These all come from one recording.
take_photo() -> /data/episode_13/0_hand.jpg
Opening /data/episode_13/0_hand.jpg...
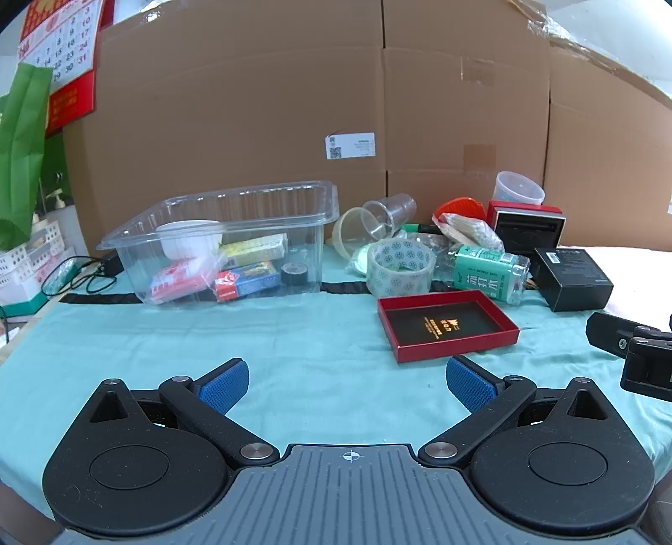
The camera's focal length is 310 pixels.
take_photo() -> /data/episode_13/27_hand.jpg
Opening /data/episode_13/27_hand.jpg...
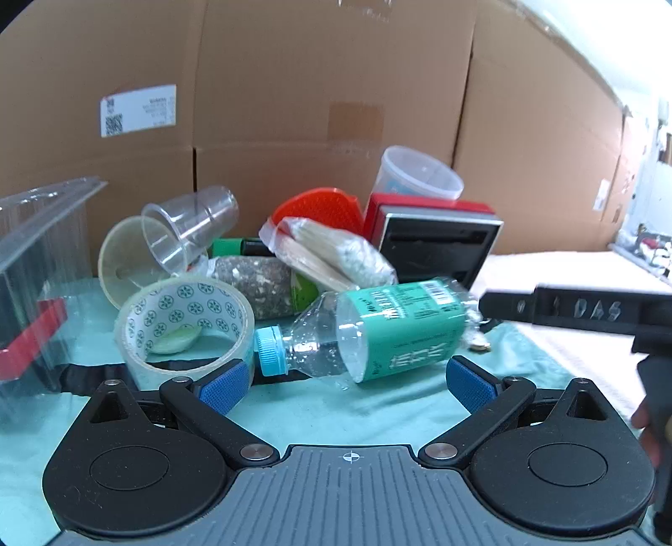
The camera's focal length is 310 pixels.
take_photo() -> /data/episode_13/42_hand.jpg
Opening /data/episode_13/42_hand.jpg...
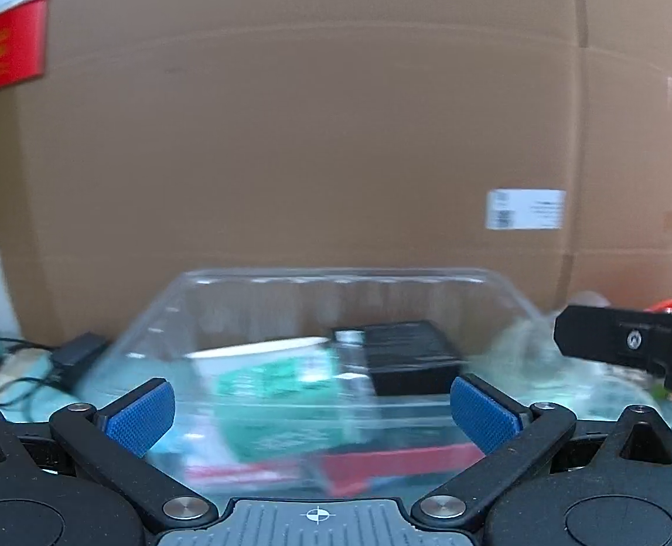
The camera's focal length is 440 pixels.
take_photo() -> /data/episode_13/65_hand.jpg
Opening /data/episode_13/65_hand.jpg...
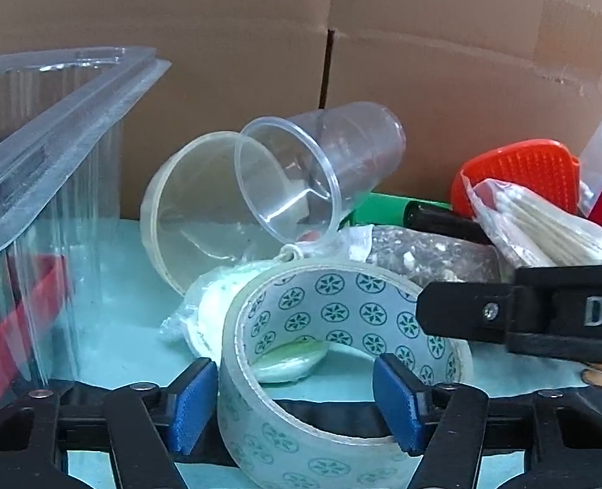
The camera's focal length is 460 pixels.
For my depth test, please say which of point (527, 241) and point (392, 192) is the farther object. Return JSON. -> {"value": "point (392, 192)"}
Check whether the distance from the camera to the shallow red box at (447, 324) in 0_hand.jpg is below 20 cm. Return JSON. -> {"value": false}
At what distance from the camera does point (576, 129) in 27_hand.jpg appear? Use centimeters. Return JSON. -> {"value_cm": 47.9}
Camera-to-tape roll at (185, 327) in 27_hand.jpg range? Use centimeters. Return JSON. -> {"value_cm": 21.9}
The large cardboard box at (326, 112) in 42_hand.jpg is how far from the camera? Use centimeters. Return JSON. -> {"value_cm": 37.3}
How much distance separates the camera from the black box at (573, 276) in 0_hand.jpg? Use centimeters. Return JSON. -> {"value_cm": 35.0}
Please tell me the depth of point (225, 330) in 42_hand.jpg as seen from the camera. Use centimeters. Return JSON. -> {"value_cm": 41.9}
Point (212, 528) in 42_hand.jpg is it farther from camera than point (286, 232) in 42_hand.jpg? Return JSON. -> {"value": false}
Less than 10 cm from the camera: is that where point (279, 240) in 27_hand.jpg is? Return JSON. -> {"value": false}
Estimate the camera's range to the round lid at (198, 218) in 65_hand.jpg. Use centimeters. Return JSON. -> {"value_cm": 22.9}
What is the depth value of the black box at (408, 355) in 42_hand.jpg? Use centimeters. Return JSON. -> {"value_cm": 33.1}
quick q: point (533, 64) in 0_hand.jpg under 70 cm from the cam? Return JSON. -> {"value": true}
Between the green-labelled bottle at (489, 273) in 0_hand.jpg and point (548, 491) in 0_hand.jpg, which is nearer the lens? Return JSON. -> {"value": "point (548, 491) in 0_hand.jpg"}
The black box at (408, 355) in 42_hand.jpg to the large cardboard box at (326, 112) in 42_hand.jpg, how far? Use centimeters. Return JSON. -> {"value_cm": 21.9}
